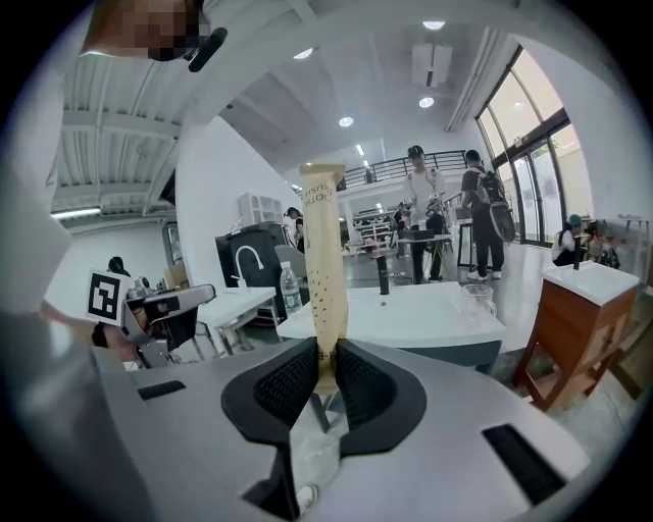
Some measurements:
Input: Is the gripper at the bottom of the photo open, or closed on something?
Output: Closed on something
Input: Tell me the distance from the viewpoint to point 316,214.
Output: 0.10 meters.
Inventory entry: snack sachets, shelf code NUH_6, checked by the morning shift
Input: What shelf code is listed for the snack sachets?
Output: NUH_6
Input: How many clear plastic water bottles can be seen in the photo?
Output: There is one clear plastic water bottle.
Input: Point 240,186 nearer to the lens than the spot near 430,312?
Output: No.
Input: Could you estimate how far the tan paper packet near 322,274 is from the camera?
Output: 0.10 meters.
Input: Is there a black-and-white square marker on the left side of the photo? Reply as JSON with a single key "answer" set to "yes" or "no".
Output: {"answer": "yes"}
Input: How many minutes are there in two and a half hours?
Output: 150 minutes
